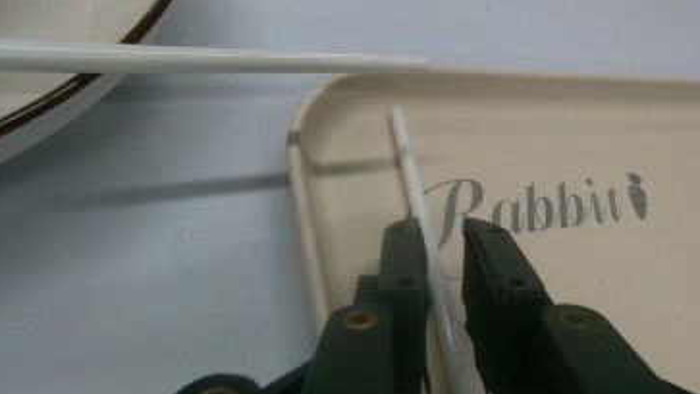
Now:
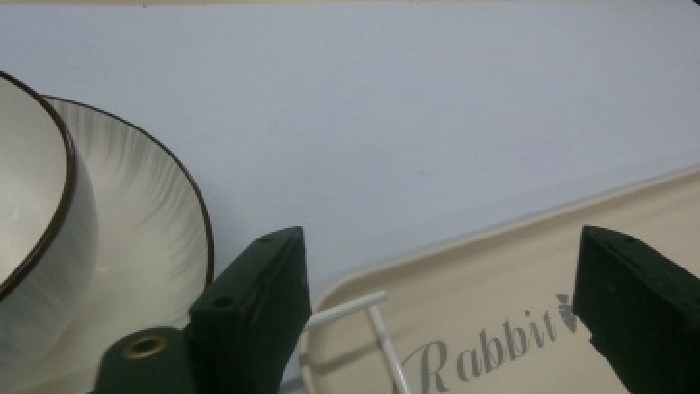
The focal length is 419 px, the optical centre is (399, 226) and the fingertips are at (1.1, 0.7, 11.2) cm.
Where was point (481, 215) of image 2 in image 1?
[551, 66]
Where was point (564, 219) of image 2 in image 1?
[654, 92]
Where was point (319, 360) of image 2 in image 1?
[315, 158]
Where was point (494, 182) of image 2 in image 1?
[573, 38]
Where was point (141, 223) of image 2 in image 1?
out of view
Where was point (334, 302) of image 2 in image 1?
[344, 90]
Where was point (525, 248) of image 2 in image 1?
[600, 113]
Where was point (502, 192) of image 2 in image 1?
[581, 50]
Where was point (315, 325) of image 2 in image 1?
[317, 108]
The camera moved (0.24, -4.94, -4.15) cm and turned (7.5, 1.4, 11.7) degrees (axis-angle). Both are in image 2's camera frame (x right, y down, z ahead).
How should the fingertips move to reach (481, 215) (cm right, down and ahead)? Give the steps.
Match in image 1: (551, 66)
Lens distortion: small
With the camera's turn undone = (551, 66) rotated by (-7.5, -1.4, -11.7) degrees = (505, 102)
Parallax in y = 102 - 215 = -113 px
Pixels from centre = 102 - 226 = -124 px
Depth = (focal length * move down - pixels from centre * move ahead) / parallax = (419 * (-4.94) - (-124) * (-4.15)) / (-113) = (-2069.86 - 514.6) / (-113) = -2584.46 / (-113) = 22.9 cm
Right of the camera = (x - centre x) * depth / focal length = (481 - 399) * 22.9 / 419 = 4.5 cm
Down from the camera = (y - centre y) * depth / focal length = (215 - 226) * 22.9 / 419 = -0.6 cm
From the fingertips = (right, down, depth) - fingertips = (4.5, -0.6, 22.9) - (1.1, 0.7, 11.2) = (3.4, -1.3, 11.7) cm
Between the fingers? no
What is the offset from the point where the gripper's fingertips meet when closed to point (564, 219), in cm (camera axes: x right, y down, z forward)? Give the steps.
Match in image 1: (654, 92)
Lens distortion: small
With the camera's turn undone = (654, 92) rotated by (-7.5, -1.4, -11.7) degrees = (605, 107)
Parallax in y = 107 - 219 = -112 px
Pixels from centre = 107 - 226 = -119 px
Depth = (focal length * move down - pixels from centre * move ahead) / parallax = (419 * (-4.94) - (-119) * (-4.15)) / (-112) = (-2069.86 - 493.85) / (-112) = -2563.71 / (-112) = 22.9 cm
Right of the camera = (x - centre x) * depth / focal length = (564 - 399) * 22.9 / 419 = 9.0 cm
Down from the camera = (y - centre y) * depth / focal length = (219 - 226) * 22.9 / 419 = -0.4 cm
From the fingertips = (right, down, depth) - fingertips = (9.0, -0.4, 22.9) - (1.1, 0.7, 11.2) = (7.9, -1.1, 11.7) cm
Between the fingers? no
